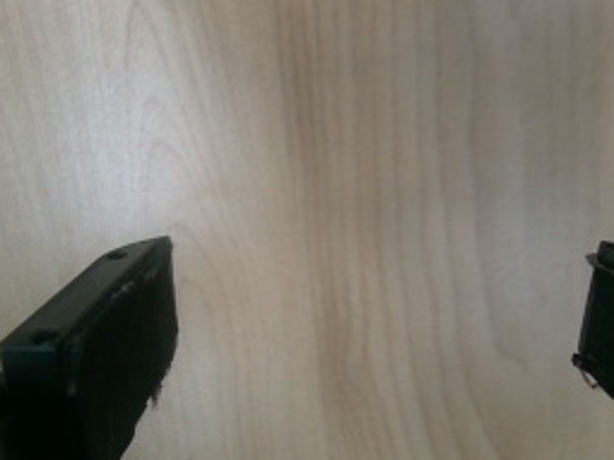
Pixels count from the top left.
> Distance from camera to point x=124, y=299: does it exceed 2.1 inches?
yes
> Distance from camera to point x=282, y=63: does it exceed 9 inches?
no
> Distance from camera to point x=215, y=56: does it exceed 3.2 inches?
yes
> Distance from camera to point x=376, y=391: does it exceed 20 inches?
no
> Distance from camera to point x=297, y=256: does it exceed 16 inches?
no
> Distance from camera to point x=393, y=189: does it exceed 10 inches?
no
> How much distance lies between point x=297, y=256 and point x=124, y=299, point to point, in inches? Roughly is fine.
5
